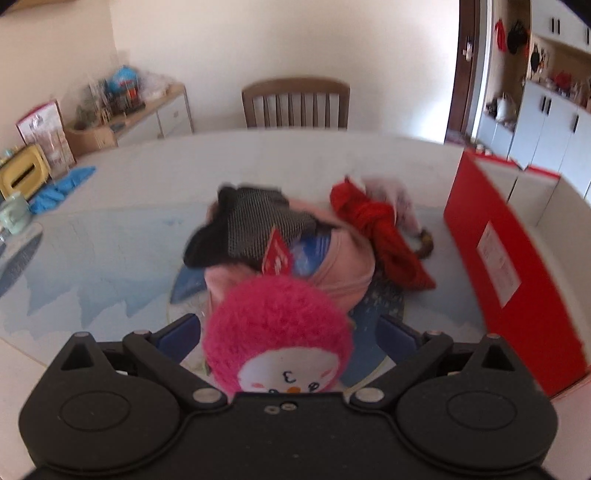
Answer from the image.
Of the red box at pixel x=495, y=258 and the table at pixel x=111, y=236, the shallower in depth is the red box.
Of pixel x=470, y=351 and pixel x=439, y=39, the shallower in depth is pixel x=470, y=351.
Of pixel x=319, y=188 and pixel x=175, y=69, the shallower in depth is pixel x=319, y=188.
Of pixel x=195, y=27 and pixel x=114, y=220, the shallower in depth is pixel x=114, y=220.
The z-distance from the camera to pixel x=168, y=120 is 37 inches.
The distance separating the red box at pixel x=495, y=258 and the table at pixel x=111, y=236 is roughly 20 inches.
